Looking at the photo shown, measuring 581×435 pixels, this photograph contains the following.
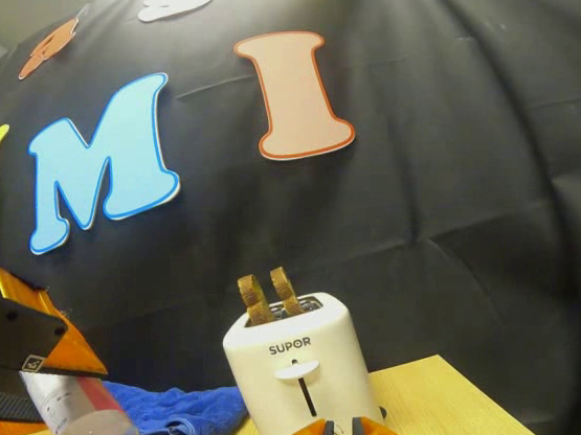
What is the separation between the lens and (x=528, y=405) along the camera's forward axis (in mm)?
350

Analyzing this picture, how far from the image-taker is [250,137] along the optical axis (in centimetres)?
56.0

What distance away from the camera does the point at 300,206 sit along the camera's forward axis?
0.542 metres

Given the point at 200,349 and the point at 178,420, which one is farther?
the point at 200,349

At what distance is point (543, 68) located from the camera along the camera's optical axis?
340 mm

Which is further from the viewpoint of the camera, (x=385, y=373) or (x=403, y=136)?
(x=403, y=136)

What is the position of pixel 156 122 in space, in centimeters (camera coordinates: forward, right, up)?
(55.7, -24.6, 20.4)

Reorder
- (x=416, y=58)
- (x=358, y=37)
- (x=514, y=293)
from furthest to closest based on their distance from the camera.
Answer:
1. (x=358, y=37)
2. (x=416, y=58)
3. (x=514, y=293)

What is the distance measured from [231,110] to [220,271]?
319 millimetres

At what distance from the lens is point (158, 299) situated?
0.509 meters

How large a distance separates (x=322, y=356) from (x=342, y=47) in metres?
0.650

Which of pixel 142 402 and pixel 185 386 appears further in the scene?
pixel 185 386

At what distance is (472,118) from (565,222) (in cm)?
24.6

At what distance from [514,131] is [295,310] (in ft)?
1.415

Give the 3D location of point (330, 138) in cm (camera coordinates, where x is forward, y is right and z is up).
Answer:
(56.5, 6.5, 15.8)

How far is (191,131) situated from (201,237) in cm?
21.5

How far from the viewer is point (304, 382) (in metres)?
0.248

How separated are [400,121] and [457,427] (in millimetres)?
546

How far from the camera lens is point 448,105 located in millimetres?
511

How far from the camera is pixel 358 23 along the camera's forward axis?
62.3 centimetres

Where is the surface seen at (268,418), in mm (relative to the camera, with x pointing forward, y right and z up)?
(250, -27, -204)

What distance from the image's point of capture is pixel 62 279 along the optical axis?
509 millimetres

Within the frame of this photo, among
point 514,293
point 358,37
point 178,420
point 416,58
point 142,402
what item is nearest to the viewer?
point 178,420
